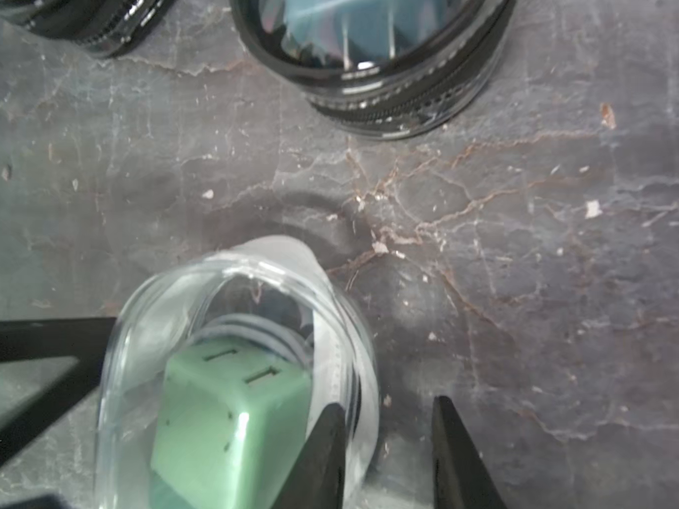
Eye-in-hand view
how far the teal-green cube adapter at column 225, row 428 from gripper fingers 43mm
